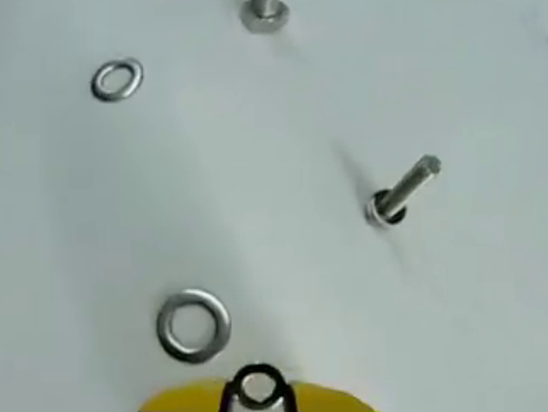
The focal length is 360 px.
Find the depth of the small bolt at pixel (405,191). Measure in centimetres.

15.6 cm

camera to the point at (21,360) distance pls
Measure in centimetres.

14.6 cm

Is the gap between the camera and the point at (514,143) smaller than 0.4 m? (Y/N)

Y

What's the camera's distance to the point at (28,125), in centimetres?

19.5 cm

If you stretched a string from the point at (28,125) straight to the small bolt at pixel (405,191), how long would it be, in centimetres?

22.9 cm

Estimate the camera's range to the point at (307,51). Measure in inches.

8.9 in

